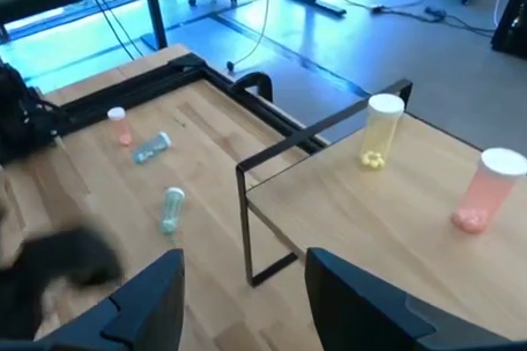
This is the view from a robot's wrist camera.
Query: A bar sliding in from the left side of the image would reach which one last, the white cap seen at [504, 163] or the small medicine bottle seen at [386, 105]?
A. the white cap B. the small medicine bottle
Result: A. the white cap
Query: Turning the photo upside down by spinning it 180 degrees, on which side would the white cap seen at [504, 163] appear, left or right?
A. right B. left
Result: B. left
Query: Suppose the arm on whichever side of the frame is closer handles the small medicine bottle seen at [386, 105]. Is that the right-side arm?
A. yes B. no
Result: A. yes
